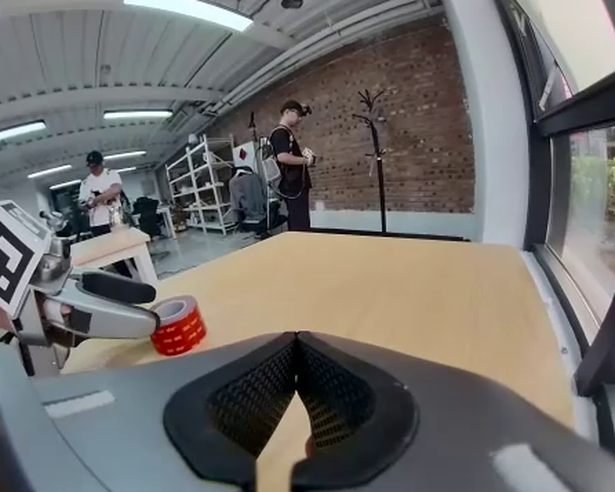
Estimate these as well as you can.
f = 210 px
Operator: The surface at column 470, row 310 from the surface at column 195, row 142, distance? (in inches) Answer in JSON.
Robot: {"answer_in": 202.3}
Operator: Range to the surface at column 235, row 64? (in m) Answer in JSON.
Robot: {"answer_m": 2.518}
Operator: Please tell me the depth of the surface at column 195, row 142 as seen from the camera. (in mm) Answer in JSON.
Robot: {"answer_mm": 3910}
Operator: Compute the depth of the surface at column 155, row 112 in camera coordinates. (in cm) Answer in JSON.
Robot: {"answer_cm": 275.1}
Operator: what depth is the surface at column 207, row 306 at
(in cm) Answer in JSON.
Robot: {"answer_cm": 29.5}
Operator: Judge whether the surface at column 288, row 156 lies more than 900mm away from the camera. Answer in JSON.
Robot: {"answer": true}
